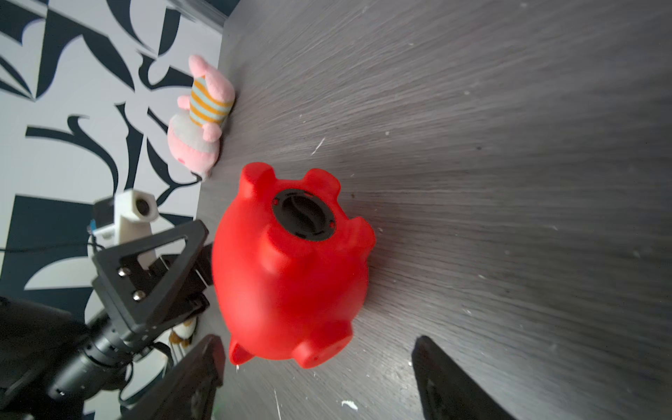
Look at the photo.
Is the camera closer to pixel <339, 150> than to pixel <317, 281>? No.
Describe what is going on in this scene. A bright red piggy bank is seen with its feet and belly plug facing the camera, above a grey, wood-grained surface. A black robotic arm with a small white camera attached is next to it on the left. A pink and striped soft toy lies further back, near a panel with a bold dark and white pattern.
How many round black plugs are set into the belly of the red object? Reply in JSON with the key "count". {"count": 1}
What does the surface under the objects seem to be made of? It seems to be made of wood or a wood-look laminate with a grey grain.
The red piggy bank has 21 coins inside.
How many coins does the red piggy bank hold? The red piggy bank holds 21 coins.
